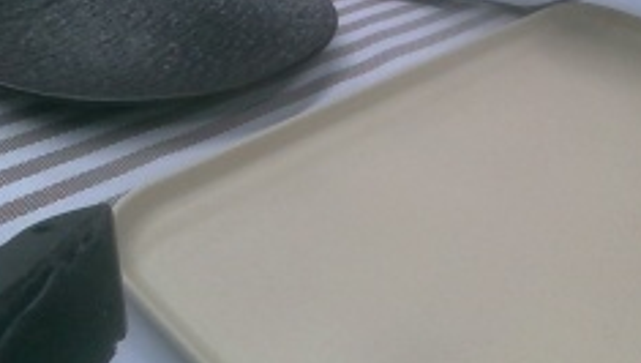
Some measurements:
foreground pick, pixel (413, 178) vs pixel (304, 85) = pixel (413, 178)
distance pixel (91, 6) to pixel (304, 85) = 15 centimeters
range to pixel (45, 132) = 27 centimeters
